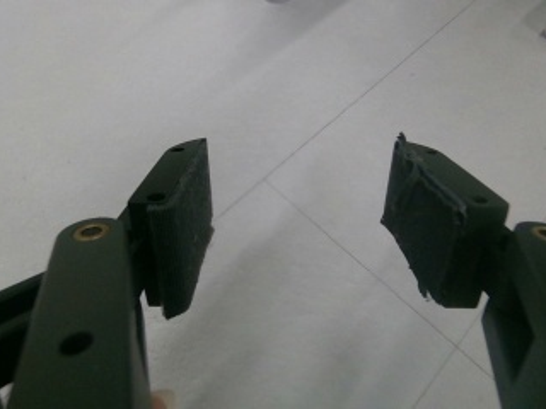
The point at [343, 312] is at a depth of 129 millimeters.
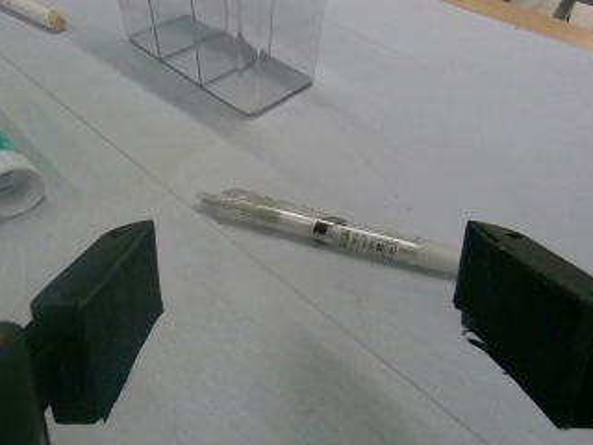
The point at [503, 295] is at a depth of 84 millimeters.
